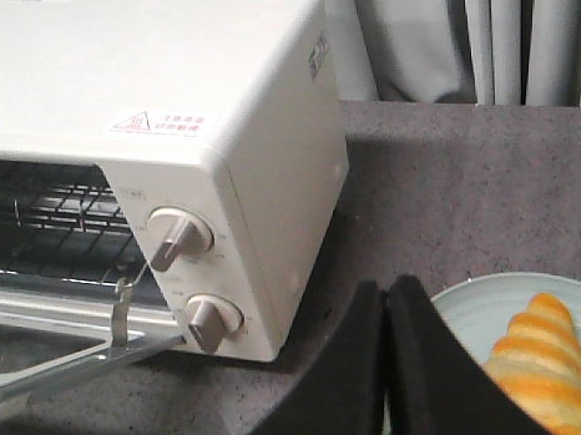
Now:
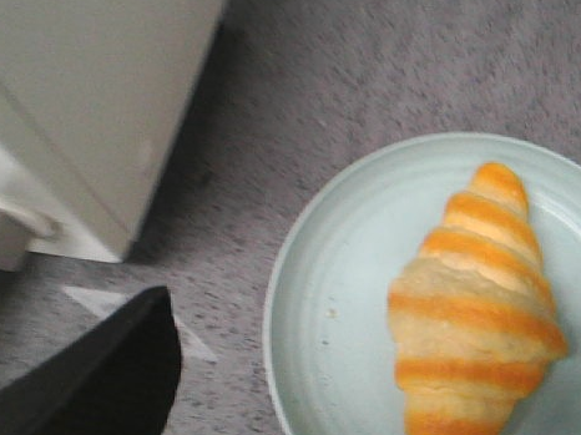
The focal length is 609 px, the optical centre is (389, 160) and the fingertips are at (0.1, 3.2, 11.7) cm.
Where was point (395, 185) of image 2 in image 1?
[468, 314]
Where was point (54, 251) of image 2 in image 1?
[230, 351]
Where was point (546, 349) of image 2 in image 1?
out of view
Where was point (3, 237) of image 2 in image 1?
[212, 325]
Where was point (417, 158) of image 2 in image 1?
[484, 292]
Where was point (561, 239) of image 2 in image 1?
out of view
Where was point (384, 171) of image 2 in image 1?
[459, 302]
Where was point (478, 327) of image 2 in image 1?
[537, 398]
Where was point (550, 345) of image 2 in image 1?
out of view
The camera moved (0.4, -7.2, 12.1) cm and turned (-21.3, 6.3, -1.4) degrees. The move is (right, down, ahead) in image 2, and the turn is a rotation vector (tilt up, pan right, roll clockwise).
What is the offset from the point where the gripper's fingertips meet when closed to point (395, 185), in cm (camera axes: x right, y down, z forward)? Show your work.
Match in image 1: (468, 314)
Lens distortion: small
Corrected for the turn = (468, 314) rotated by (21.3, -6.3, 1.4) degrees = (398, 85)
Disparity in y = 85 − 185 = -100 px
Pixels from centre = 85 − 160 = -75 px
Depth = (focal length × move down − pixels from centre × move ahead) ÷ disparity = (609 × (-7.2) − (-75) × 12.1) ÷ (-100) = (-4384.8 − (-907.5)) ÷ (-100) = -3477.3 ÷ (-100) = 34.8 cm
Right of the camera = (x − centre x) × depth ÷ focal length = (395 − 389) × 34.8 ÷ 609 = 0.3 cm
Down from the camera = (y − centre y) × depth ÷ focal length = (185 − 160) × 34.8 ÷ 609 = 1.4 cm
From the fingertips = (right, down, depth) − fingertips = (0.3, 1.4, 34.8) − (0.1, 3.2, 11.7) = (0.2, -1.8, 23.1) cm
If I closed now, would that point be between the fingertips? no
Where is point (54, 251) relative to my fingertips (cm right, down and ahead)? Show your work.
Match in image 1: (230, 351)
Lens distortion: small
Corrected for the turn = (230, 351) rotated by (21.3, -6.3, 1.4) degrees = (162, 116)
Disparity in y = 116 − 251 = -135 px
Pixels from centre = 116 − 160 = -44 px
Depth = (focal length × move down − pixels from centre × move ahead) ÷ disparity = (609 × (-7.2) − (-44) × 12.1) ÷ (-135) = (-4384.8 − (-532.4)) ÷ (-135) = -3852.4 ÷ (-135) = 28.5 cm
Right of the camera ≈ -15.5 cm
Down from the camera ≈ 4.2 cm
From the fingertips = (right, down, depth) − fingertips = (-15.5, 4.2, 28.5) − (0.1, 3.2, 11.7) = (-15.6, 1.0, 16.8) cm
If I closed now, would that point be between the fingertips? no
